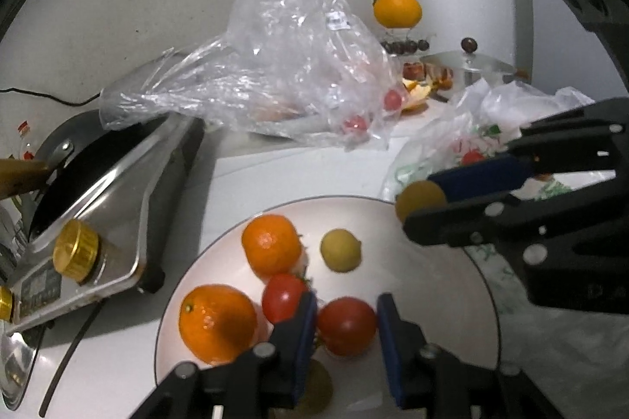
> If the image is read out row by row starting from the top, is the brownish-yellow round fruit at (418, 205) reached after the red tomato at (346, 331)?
no
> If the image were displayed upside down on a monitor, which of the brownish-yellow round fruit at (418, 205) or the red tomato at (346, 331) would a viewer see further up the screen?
the red tomato
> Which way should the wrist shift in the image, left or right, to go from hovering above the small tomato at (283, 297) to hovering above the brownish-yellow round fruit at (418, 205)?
right
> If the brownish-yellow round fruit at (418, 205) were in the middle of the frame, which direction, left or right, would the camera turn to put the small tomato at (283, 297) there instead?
left
